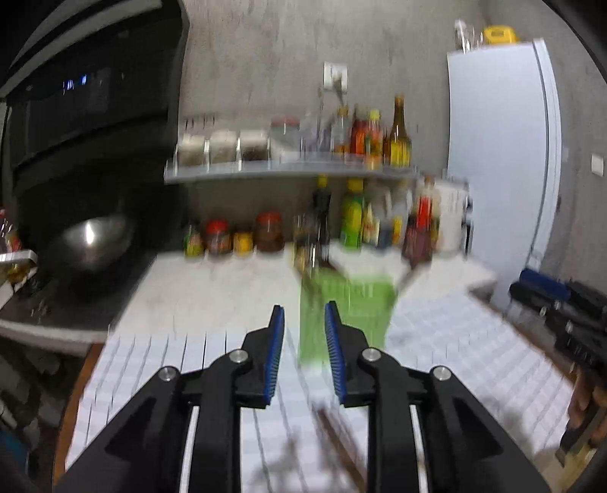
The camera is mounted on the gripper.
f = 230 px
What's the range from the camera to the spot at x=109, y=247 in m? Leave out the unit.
0.449

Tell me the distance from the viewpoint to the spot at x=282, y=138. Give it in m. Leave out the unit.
0.607

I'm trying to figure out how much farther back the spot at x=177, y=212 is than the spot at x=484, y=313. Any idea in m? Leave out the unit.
0.222

